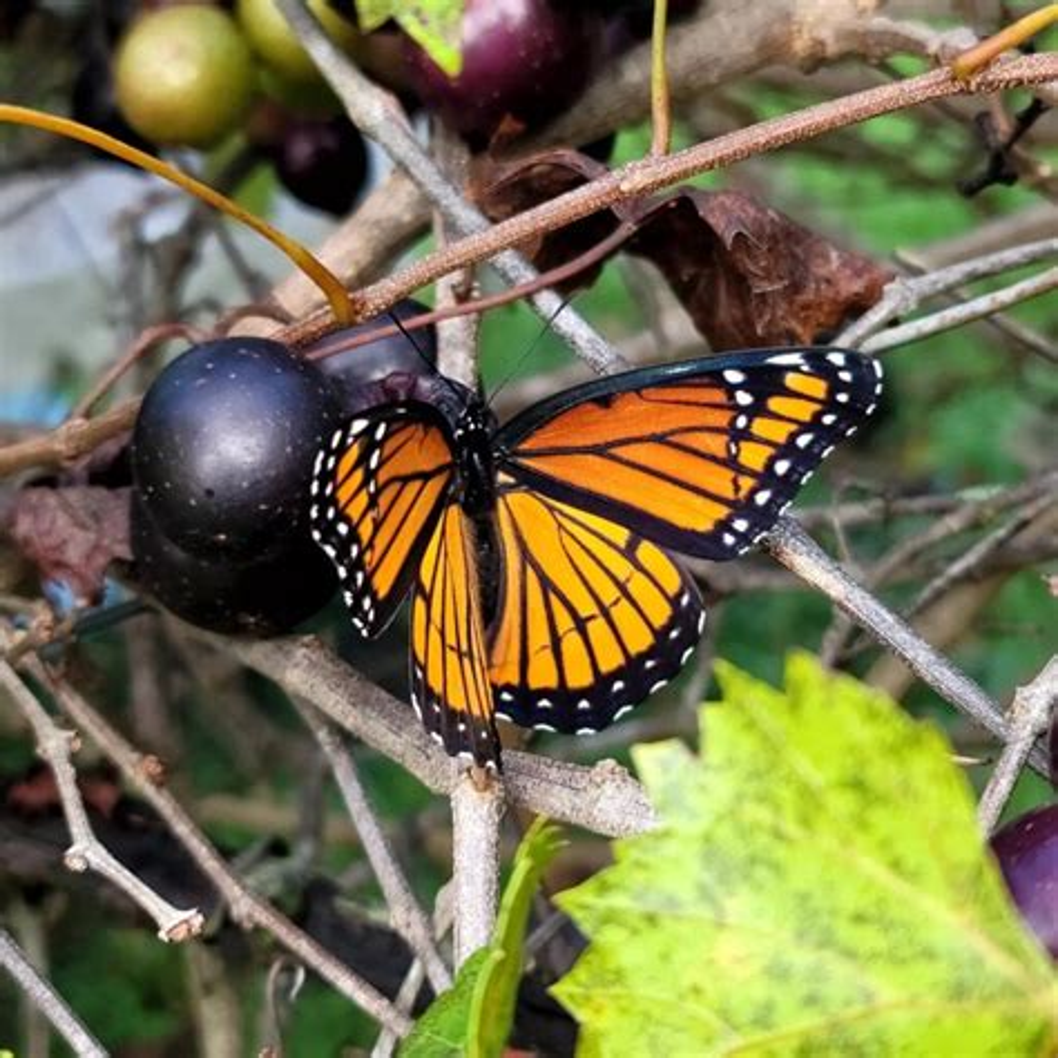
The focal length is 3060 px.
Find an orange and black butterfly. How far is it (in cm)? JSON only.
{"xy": [565, 523], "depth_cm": 35.2}
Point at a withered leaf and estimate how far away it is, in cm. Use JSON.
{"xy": [704, 253], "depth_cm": 37.6}
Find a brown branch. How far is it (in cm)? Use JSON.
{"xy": [378, 849], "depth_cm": 34.6}
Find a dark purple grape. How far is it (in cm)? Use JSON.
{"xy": [233, 447], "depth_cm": 33.9}
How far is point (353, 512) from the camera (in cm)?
34.0
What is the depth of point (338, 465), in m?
0.337
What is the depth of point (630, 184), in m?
0.312
